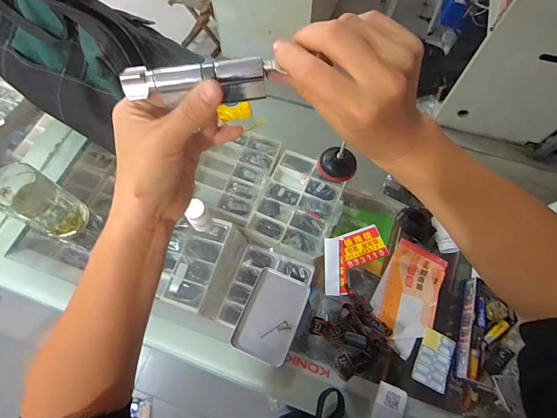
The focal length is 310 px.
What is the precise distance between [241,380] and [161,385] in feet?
3.12

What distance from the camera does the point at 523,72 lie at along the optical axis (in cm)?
145.1

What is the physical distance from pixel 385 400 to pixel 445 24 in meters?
2.03

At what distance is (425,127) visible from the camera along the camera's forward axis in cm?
23.1

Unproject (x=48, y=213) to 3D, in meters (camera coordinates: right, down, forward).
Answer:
(-0.385, 0.007, 0.522)

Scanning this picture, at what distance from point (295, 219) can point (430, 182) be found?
0.50m

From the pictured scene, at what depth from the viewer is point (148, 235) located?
0.740ft

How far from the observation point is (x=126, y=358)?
260mm

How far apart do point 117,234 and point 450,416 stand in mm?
535

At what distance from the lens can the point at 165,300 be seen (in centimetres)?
62.6

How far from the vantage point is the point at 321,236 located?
713 millimetres

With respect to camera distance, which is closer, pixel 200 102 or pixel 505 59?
pixel 200 102

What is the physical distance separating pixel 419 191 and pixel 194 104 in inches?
7.22

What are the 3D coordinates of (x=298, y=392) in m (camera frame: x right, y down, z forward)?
(0.031, 0.277, 0.472)

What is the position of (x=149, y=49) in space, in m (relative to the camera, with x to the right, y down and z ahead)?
(-0.199, -0.246, 0.482)

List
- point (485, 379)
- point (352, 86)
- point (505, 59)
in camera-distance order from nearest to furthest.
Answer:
1. point (352, 86)
2. point (485, 379)
3. point (505, 59)

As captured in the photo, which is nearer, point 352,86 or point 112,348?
point 352,86

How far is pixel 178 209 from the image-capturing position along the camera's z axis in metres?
0.24

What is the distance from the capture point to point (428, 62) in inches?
74.50

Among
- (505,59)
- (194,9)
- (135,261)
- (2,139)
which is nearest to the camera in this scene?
(135,261)

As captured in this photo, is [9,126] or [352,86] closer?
[352,86]

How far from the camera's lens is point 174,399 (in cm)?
122.4

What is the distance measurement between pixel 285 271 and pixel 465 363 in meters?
0.39
